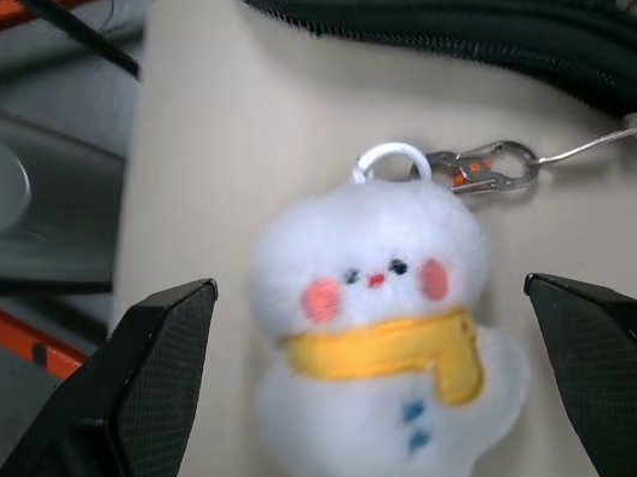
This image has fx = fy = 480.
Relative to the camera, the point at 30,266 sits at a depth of 262 mm.
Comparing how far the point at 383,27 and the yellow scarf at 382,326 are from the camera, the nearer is the yellow scarf at 382,326.
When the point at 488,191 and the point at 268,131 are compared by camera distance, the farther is the point at 268,131.
